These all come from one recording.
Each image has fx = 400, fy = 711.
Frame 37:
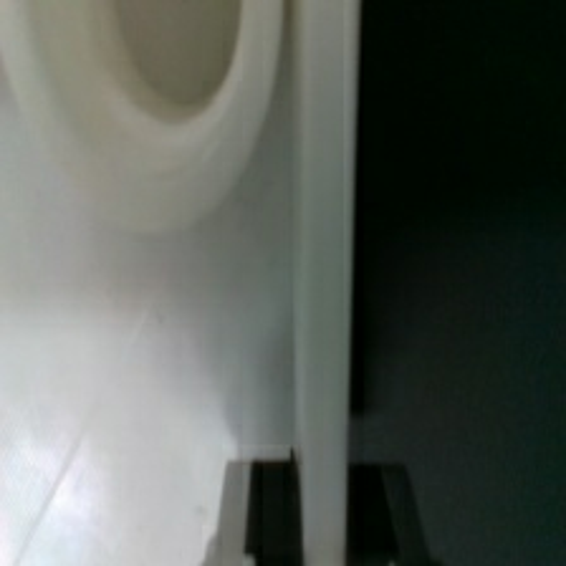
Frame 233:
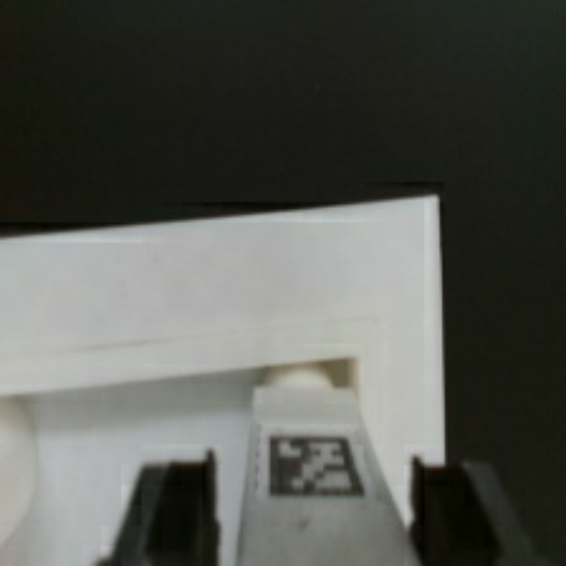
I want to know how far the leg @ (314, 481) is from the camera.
3.2 inches
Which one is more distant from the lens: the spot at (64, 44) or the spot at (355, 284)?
the spot at (64, 44)
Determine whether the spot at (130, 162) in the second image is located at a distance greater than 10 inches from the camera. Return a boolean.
false
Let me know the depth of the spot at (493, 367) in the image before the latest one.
3.9 inches
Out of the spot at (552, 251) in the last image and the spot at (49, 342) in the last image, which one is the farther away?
the spot at (552, 251) in the last image
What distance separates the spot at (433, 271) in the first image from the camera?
3.7 inches
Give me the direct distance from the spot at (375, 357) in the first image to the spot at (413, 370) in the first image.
0.4 inches
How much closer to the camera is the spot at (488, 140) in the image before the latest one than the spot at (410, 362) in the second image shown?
1.5 inches
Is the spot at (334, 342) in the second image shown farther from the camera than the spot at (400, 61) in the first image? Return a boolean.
true
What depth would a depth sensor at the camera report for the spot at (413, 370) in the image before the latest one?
3.9 inches
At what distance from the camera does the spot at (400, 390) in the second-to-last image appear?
3.9 inches
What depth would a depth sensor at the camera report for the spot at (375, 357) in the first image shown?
3.8 inches
